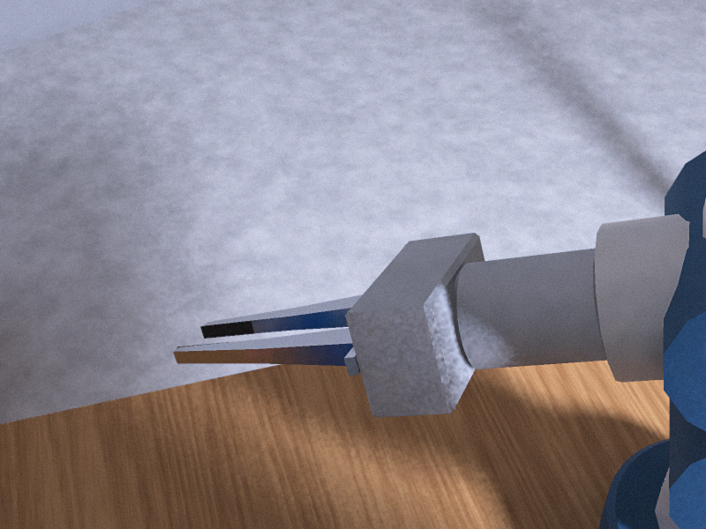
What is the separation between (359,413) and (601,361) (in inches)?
6.74

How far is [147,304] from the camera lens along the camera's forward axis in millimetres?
1970

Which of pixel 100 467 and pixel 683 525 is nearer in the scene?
pixel 683 525

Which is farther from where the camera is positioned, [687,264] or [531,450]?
[531,450]

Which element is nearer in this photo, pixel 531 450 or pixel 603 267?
pixel 603 267

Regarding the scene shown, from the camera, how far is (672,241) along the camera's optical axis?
1.365ft

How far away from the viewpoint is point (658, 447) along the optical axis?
0.58m

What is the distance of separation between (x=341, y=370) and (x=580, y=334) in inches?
10.27

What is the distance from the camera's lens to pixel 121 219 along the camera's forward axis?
216.1 centimetres

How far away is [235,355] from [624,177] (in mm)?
1908

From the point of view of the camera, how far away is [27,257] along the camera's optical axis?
2073 millimetres

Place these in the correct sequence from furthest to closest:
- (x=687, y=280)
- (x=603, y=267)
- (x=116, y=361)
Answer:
(x=116, y=361)
(x=603, y=267)
(x=687, y=280)

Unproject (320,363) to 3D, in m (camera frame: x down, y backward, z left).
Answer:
(0.048, -0.482, 0.016)

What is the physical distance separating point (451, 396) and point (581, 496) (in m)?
0.19

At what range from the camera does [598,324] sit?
43.1 cm

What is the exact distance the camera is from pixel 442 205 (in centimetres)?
219.7

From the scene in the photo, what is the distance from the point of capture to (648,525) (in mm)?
542

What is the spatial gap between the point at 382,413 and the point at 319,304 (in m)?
0.10

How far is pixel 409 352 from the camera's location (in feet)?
1.45

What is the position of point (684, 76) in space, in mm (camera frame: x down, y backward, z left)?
(-492, -2588, -865)

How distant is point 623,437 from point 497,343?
0.22m

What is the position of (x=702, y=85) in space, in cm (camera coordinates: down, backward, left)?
(-46.1, -255.4, -90.2)

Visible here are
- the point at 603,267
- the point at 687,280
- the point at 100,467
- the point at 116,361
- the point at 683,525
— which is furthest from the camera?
the point at 116,361
